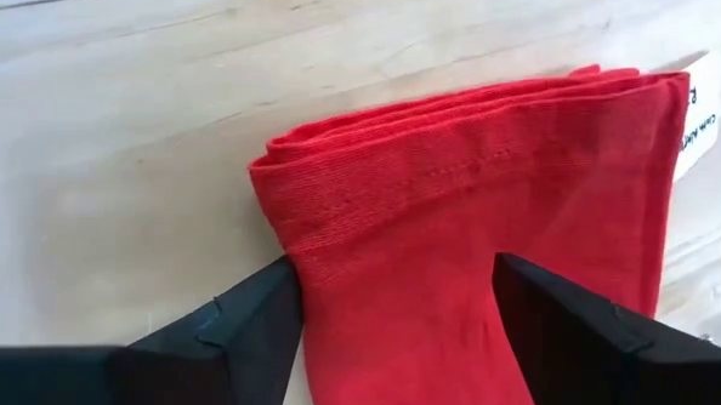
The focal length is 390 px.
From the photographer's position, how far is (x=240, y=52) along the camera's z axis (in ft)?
0.28

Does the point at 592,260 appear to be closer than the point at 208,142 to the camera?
No

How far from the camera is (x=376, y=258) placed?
10.7 cm

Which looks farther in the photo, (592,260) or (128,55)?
(592,260)

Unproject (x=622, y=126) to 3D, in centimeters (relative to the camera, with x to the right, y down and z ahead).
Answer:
(7.8, -2.3, 11.5)

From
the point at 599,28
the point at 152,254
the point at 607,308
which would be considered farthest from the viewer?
the point at 599,28

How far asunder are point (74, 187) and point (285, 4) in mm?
59

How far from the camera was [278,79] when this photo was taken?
0.09m

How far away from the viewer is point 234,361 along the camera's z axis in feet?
0.21

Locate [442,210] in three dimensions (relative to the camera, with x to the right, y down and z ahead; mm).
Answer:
(23, 2, 109)

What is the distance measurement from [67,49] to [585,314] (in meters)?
0.11

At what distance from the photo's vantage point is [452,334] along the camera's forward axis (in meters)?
0.12

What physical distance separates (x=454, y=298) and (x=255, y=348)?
0.07m

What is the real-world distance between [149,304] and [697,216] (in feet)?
0.62

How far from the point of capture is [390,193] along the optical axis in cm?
10.1

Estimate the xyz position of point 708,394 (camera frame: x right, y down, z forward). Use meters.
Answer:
(0.041, 0.023, 0.045)

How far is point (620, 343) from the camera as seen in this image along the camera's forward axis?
60mm

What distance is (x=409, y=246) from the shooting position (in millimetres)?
109

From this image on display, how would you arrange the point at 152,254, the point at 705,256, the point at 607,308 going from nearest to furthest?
the point at 607,308 < the point at 152,254 < the point at 705,256

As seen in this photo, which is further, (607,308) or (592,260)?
(592,260)

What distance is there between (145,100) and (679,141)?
15.4cm

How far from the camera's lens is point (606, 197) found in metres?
0.12

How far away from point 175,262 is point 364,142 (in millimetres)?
53
